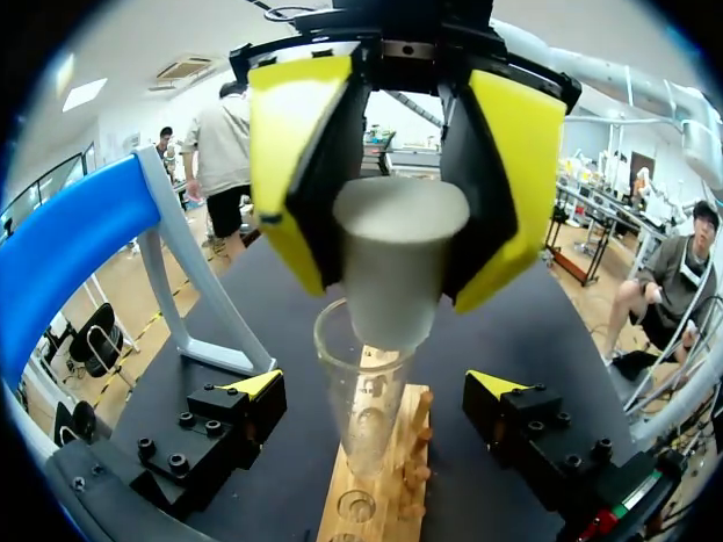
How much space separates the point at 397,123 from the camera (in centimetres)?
425.8

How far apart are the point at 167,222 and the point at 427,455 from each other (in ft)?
1.031

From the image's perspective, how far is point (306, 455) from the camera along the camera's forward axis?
187mm

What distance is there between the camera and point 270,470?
169mm

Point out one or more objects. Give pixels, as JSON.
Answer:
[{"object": "clear test tube", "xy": [359, 400]}, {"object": "grey stopper", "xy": [396, 255]}]

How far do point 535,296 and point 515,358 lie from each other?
0.539ft

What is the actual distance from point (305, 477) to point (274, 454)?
0.133ft

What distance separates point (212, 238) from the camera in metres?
2.524

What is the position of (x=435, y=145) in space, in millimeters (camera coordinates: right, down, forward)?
(1085, -1894, 3236)

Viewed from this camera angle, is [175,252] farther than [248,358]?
No

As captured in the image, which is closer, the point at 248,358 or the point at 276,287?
the point at 248,358

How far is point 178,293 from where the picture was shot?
1668 mm

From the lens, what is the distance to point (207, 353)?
272 mm

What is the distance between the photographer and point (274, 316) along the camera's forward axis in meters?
0.356

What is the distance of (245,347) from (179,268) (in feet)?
8.125

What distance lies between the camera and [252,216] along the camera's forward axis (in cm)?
231.9

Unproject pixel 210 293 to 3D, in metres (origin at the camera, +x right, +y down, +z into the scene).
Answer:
(-0.139, 0.018, 0.196)

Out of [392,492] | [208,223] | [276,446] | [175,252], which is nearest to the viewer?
[392,492]
